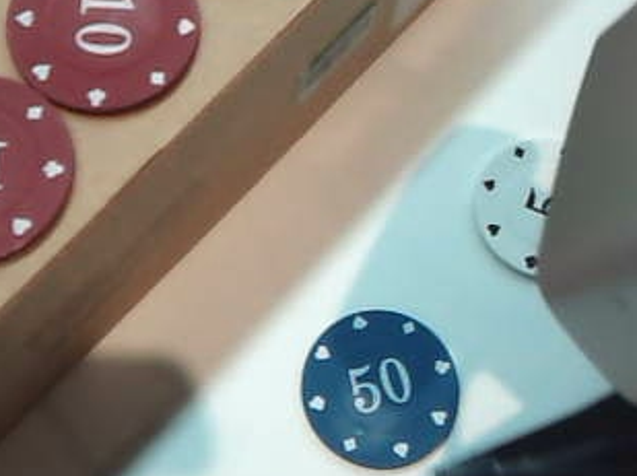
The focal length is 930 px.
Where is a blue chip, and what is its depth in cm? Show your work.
Location: (378, 369)
Endpoints: (381, 312), (381, 468)
Apparent size = 468 - 312 = 156 px
Actual size: about 3.8 cm
Depth = focal length * actual size / apparent size = 930 * 3.8 / 156 = 22.7 cm
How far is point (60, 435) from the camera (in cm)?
22.8
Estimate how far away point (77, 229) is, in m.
0.175
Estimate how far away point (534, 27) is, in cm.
26.2
